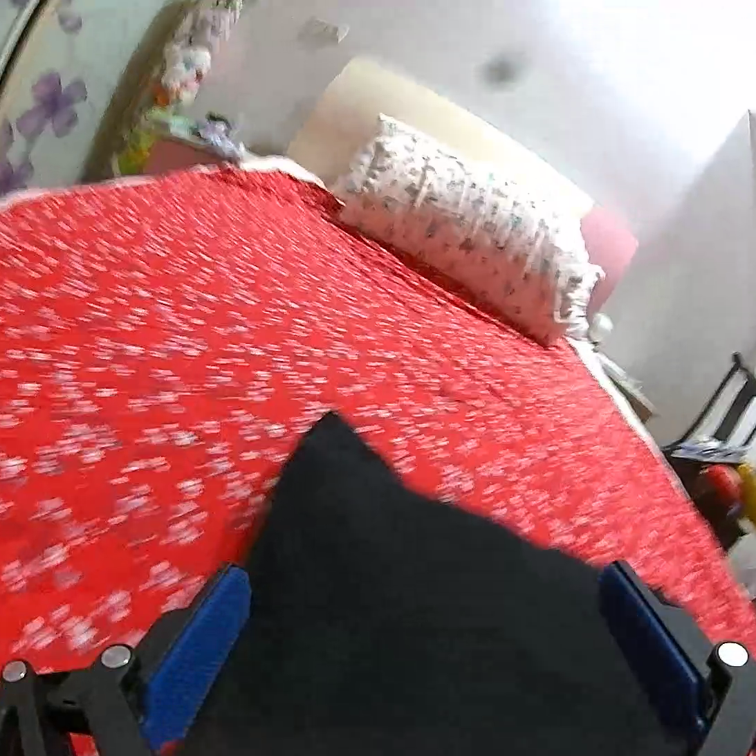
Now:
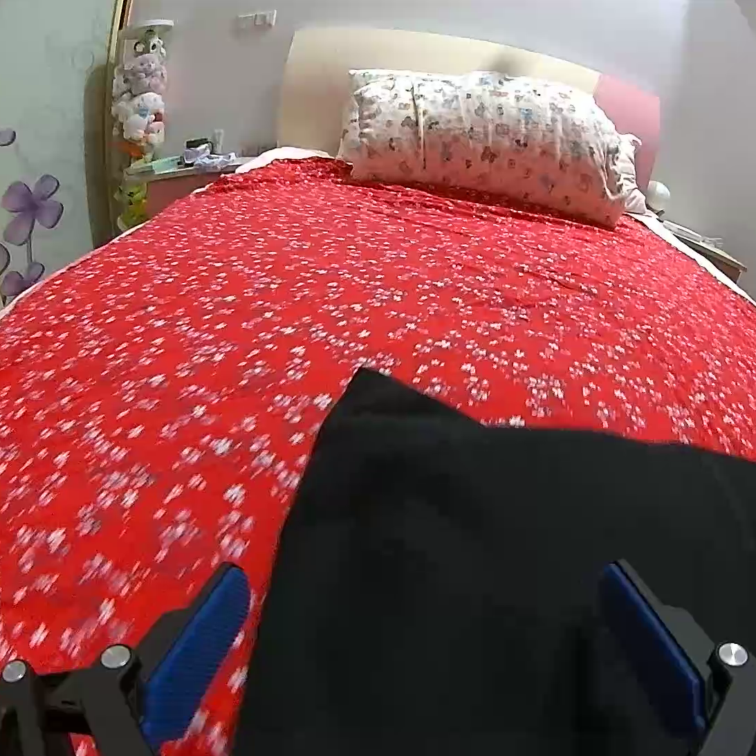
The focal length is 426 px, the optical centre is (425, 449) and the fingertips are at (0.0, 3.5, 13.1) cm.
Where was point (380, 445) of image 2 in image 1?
[342, 487]
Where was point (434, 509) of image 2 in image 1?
[373, 558]
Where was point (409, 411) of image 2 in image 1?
[367, 462]
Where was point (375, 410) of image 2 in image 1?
[343, 451]
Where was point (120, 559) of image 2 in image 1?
[78, 510]
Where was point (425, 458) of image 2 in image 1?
[373, 509]
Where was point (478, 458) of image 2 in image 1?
[415, 520]
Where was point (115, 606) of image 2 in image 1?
[68, 553]
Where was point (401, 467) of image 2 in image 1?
[353, 511]
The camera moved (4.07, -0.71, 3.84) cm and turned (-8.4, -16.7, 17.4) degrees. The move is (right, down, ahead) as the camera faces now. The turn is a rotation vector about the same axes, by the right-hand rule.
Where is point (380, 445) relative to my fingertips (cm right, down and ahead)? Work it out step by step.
Same point in image 1: (342, 487)
Lens distortion: small
With the camera's turn undone = (342, 487) rotated by (8.4, 16.7, -17.4) degrees = (471, 429)
Shift in x = 471 - 380 = 91 px
Pixels from centre = 471 - 425 = 46 px
Depth = (focal length × move right - pixels from centre × move ahead) / shift = (426 × 4.07 - 46 × 3.84) / 91 = (1733.82 - 176.64) / 91 = 1557.18 / 91 = 17.1 cm
Right of the camera = (x - centre x) × depth / focal length = (380 - 425) × 17.1 / 426 = -1.8 cm
Down from the camera = (y - centre y) × depth / focal length = (445 - 449) × 17.1 / 426 = -0.2 cm
From the fingertips = (right, down, depth) - fingertips = (-1.8, -0.2, 17.1) - (0.0, 3.5, 13.1) = (-1.8, -3.7, 4.0) cm
Is that point where the fingertips would close? no
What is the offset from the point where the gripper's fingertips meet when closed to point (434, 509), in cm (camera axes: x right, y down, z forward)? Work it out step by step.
Same point in image 1: (373, 558)
Lens distortion: small
With the camera's turn undone = (373, 558) rotated by (8.4, 16.7, -17.4) degrees = (522, 487)
Shift in x = 522 - 434 = 88 px
Pixels from centre = 522 - 425 = 97 px
Depth = (focal length × move right - pixels from centre × move ahead) / shift = (426 × 4.07 - 97 × 3.84) / 88 = (1733.82 - 372.48) / 88 = 1361.34 / 88 = 15.5 cm
Right of the camera = (x - centre x) × depth / focal length = (434 - 425) × 15.5 / 426 = 0.3 cm
Down from the camera = (y - centre y) × depth / focal length = (509 - 449) × 15.5 / 426 = 2.2 cm
From the fingertips = (right, down, depth) - fingertips = (0.3, 2.2, 15.5) - (0.0, 3.5, 13.1) = (0.3, -1.3, 2.4) cm
Is that point where the fingertips would close? no
